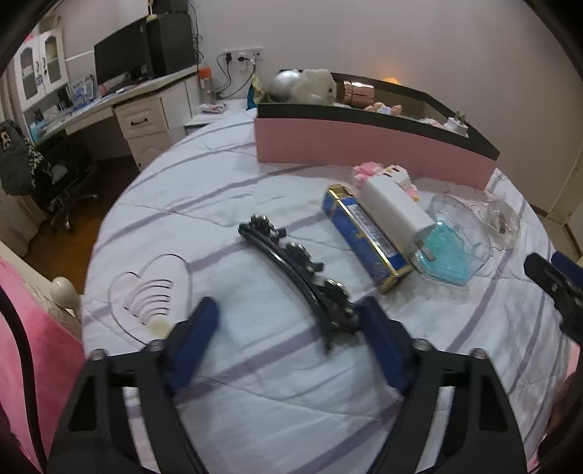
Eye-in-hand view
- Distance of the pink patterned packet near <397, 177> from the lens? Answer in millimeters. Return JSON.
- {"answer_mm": 149}
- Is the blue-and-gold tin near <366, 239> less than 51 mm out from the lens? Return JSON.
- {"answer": false}
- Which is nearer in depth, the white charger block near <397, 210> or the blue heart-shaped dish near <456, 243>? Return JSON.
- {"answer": "white charger block"}
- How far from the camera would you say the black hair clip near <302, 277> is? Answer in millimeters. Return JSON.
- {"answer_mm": 112}
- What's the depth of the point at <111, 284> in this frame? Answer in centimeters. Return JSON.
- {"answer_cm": 11.1}
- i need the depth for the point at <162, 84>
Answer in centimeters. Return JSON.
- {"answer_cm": 67.3}
